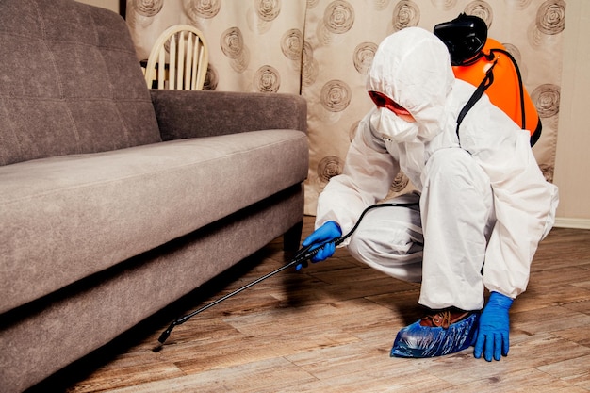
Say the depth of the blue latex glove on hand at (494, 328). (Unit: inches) Roughly 102.3 inches.
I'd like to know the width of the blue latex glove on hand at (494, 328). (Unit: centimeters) Roughly 8.4 centimeters.
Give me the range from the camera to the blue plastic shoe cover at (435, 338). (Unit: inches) Roughly 101.0 inches.
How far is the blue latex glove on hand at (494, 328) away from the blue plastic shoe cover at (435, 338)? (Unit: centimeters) Roughly 17.4 centimeters.
